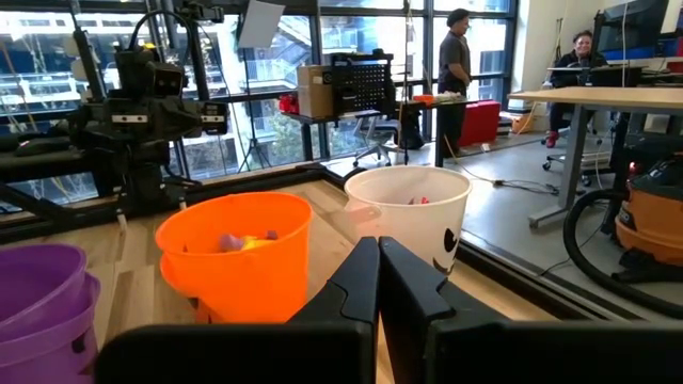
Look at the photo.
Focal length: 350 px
(1) Depth reading at the surface at x=409, y=46? Answer in a sentence.
Solution: It's roughly 4.0 m from the lens.
(2) Depth reading at the surface at x=491, y=169? Answer in a sentence.
Solution: It's roughly 3.7 m from the lens.
(3) Depth reading at the surface at x=304, y=72? Answer in a sentence.
Solution: It's roughly 2.4 m from the lens.
(4) Depth reading at the surface at x=480, y=146? Answer in a sentence.
Solution: It's roughly 4.6 m from the lens.
(5) Depth reading at the surface at x=463, y=52? Answer in a sentence.
Solution: It's roughly 3.7 m from the lens.
(6) Depth reading at the surface at x=626, y=82? Answer in a sentence.
Solution: It's roughly 2.9 m from the lens.
